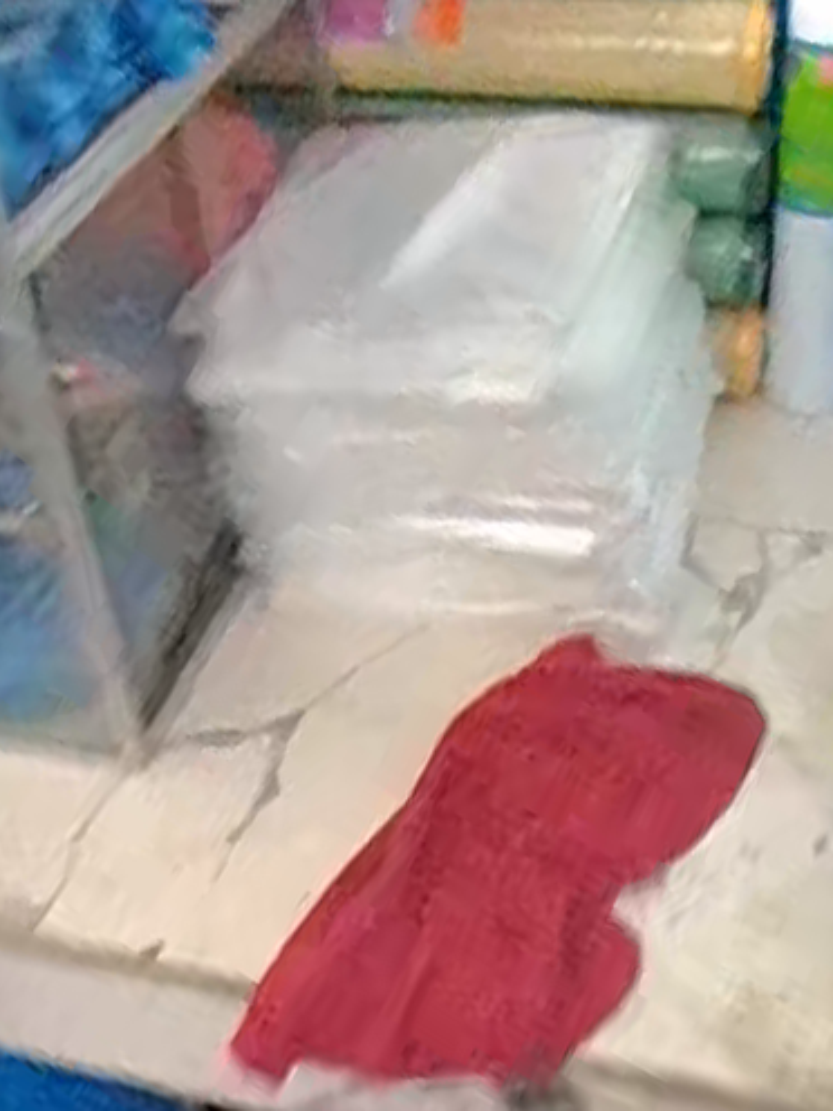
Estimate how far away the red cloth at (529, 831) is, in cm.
77.7
